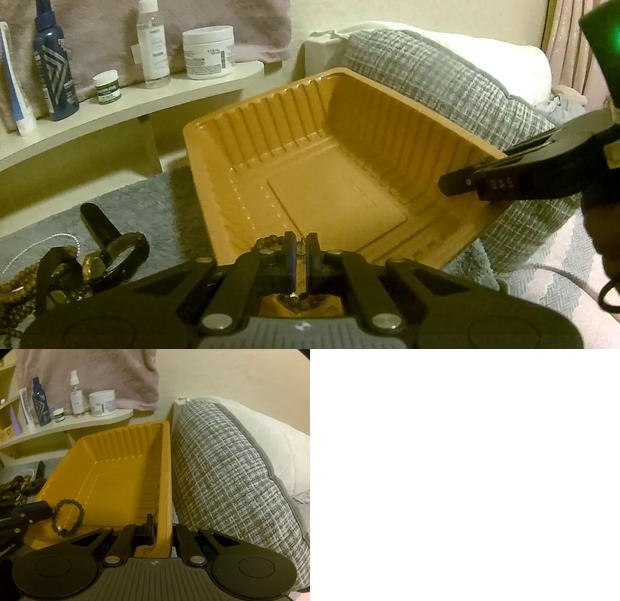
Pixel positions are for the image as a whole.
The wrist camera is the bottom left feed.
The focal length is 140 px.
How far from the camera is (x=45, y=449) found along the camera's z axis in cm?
37.2

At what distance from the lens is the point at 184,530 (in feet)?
0.29

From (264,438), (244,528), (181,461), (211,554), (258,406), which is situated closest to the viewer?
(211,554)

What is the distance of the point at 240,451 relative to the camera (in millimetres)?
160

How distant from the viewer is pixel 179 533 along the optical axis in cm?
8.5

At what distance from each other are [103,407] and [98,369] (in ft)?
0.36

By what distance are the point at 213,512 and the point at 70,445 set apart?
0.34m

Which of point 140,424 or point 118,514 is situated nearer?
point 118,514

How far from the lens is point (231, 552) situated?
2.23 inches

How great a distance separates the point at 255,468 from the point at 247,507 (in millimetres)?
50

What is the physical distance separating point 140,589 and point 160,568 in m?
0.01

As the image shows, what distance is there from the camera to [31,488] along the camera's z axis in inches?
9.18

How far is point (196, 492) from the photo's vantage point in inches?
7.42

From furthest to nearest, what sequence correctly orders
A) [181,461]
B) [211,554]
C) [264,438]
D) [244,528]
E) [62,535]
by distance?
1. [264,438]
2. [181,461]
3. [62,535]
4. [244,528]
5. [211,554]

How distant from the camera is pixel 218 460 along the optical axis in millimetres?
172

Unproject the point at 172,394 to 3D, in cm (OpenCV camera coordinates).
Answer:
(5.0, -24.7, 35.1)

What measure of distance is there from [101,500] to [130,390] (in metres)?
0.27

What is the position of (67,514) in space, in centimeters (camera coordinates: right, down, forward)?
(-14.4, 5.3, 20.4)

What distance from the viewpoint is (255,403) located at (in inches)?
13.96

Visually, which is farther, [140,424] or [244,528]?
[140,424]

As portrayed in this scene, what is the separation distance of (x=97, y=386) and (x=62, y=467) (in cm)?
21.8

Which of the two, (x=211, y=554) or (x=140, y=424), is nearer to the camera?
(x=211, y=554)

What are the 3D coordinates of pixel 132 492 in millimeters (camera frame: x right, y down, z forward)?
(-32, 13, 209)
